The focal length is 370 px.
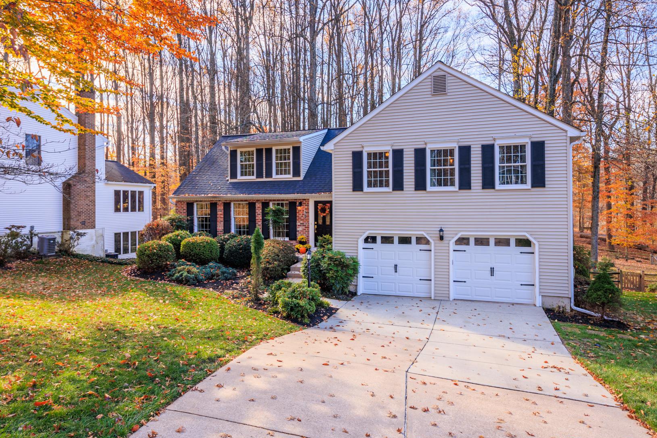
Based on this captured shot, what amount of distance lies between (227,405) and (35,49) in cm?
746

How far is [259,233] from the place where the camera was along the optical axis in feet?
35.6

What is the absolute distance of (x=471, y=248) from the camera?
11.8 m

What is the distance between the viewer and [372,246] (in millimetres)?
12941

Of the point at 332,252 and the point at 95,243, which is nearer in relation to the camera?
the point at 332,252

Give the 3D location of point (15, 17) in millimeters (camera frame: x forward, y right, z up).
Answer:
(4290, -3616, 2334)

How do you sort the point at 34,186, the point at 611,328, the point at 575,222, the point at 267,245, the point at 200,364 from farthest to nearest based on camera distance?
the point at 575,222, the point at 34,186, the point at 267,245, the point at 611,328, the point at 200,364

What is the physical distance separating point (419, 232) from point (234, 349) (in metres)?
7.46

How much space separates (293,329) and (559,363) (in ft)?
17.9

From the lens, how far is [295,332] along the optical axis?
28.0 feet

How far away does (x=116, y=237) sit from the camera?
22882 mm

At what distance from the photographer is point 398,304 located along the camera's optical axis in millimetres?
11525

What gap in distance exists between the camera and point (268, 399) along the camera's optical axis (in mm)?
5000

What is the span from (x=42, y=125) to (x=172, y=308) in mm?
15196

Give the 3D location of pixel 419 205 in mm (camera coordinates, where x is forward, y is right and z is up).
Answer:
(12271, 3090, 485)

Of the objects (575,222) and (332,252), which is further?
(575,222)

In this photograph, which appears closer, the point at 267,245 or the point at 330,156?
the point at 267,245

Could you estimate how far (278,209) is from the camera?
16.5 m

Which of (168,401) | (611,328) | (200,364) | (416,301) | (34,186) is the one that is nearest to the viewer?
(168,401)

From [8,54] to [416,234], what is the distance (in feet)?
35.9

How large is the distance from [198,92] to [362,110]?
44.6 feet

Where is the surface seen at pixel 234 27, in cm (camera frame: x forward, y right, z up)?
(2675, -693, 1415)

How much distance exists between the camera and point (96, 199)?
2100cm
